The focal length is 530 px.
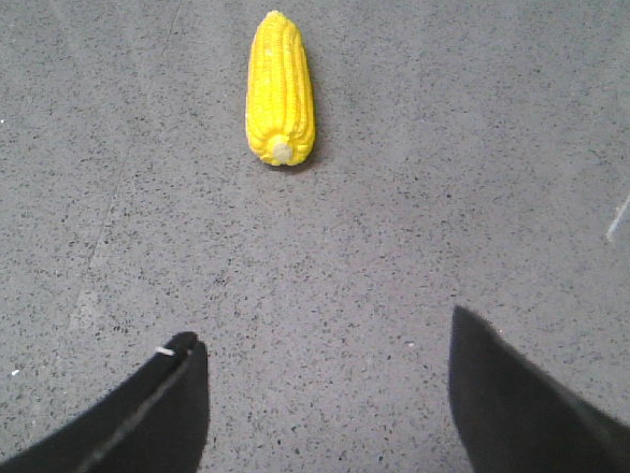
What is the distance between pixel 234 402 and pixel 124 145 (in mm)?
224

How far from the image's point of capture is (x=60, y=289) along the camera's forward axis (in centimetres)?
33.0

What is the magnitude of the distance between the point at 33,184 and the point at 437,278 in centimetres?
28.9

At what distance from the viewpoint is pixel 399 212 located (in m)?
0.366

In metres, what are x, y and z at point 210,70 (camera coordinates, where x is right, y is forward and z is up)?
(-0.092, 0.466, 0.146)

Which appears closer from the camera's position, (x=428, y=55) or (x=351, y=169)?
(x=351, y=169)

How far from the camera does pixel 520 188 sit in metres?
0.378

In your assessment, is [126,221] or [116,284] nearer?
[116,284]

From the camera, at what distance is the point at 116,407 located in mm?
83

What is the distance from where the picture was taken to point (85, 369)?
0.982ft

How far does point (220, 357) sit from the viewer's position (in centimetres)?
30.2

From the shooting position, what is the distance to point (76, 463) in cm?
6.9

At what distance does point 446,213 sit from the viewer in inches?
14.36

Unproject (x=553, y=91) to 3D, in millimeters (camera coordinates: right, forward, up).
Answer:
(201, 446, 122)

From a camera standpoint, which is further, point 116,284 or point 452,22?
point 452,22

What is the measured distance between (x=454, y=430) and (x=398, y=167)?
0.191 metres

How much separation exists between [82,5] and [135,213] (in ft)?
0.961

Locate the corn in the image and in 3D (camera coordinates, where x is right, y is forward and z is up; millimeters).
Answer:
(281, 88), at (-24, 376, 106)
